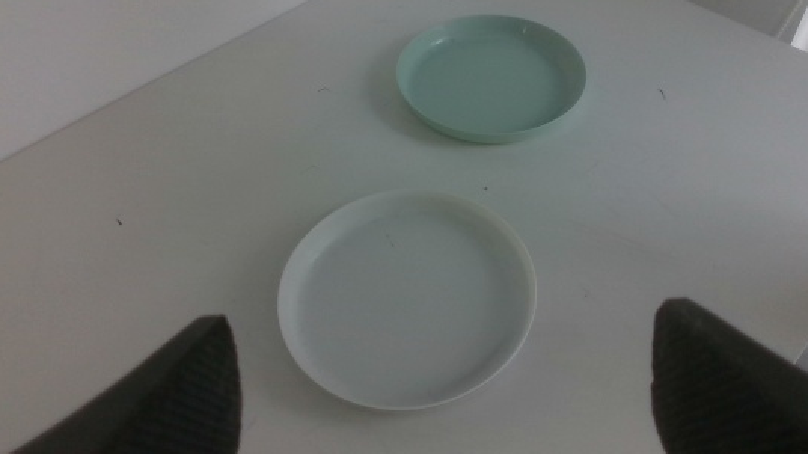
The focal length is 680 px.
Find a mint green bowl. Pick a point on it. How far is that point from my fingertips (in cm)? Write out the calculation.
Where the fingertips would meet: at (457, 350), depth ≈ 11.9 cm
Mint green bowl: at (490, 67), depth ≈ 72.5 cm
Forward = object depth - fingertip depth = 72.5 - 11.9 = 60.6 cm
Right of the fingertips ≈ 5.5 cm
Down from the fingertips ≈ -15.5 cm
Straight-line distance = sqrt(forward^2 + right^2 + down^2) = sqrt(60.6^2 + 5.5^2 + (-15.5)^2) = 62.8 cm
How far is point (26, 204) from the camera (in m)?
0.593
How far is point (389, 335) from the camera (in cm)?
49.5
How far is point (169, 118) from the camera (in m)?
0.669
